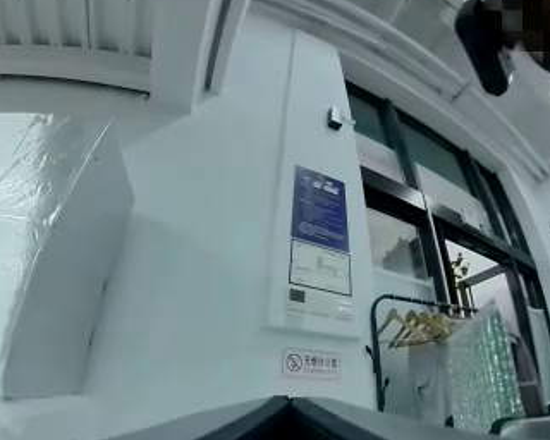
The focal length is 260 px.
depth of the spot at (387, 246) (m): 1.93
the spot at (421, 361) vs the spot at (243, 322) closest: spot at (243, 322)
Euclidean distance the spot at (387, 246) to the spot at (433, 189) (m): 1.43
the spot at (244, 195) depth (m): 1.20
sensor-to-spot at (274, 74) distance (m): 1.95
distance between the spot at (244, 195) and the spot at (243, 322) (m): 0.58
